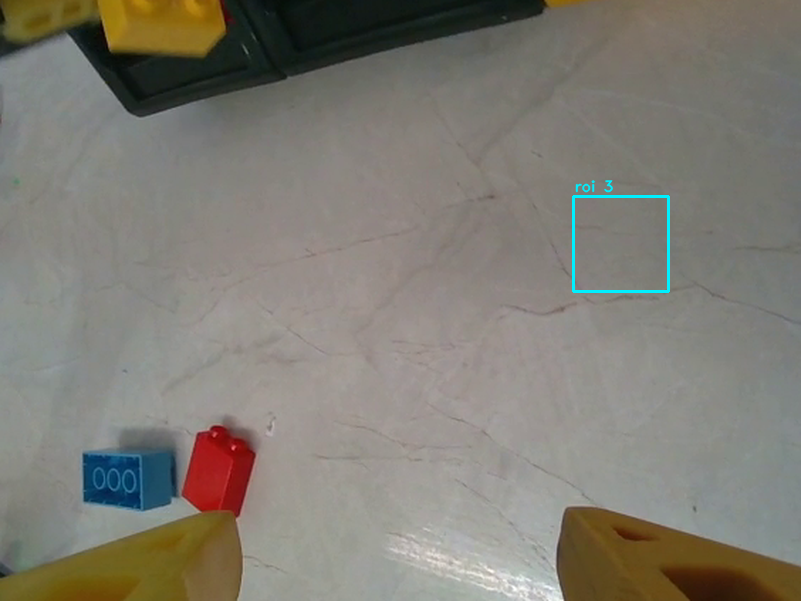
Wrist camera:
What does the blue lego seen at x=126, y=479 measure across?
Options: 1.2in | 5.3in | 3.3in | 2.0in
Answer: 1.2in
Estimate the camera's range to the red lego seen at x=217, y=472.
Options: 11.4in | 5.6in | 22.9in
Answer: 11.4in
